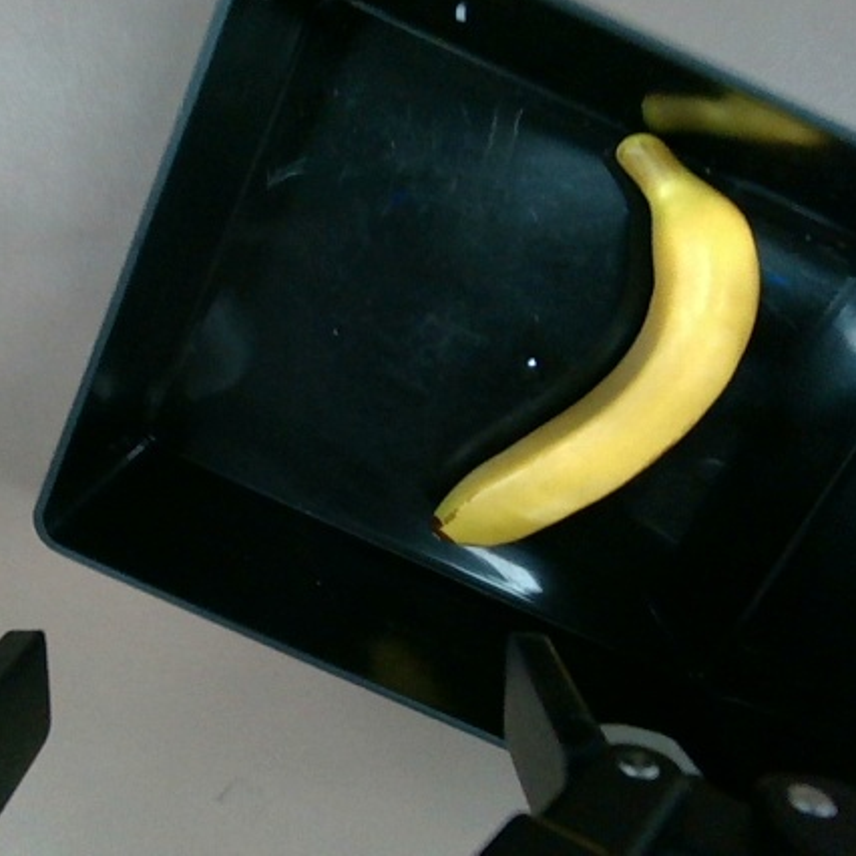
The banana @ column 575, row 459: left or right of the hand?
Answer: Looks like right.
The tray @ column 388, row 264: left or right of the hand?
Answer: Looks like right.
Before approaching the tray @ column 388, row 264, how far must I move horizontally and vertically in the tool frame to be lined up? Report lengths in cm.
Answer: The gripper should go 3.9 centimetres right and 10.0 centimetres up.
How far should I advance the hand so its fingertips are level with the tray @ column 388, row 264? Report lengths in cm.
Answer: That'd be 21.1 centimetres.
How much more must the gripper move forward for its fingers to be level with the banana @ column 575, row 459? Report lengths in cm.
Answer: 17.8 centimetres in the pointing direction.
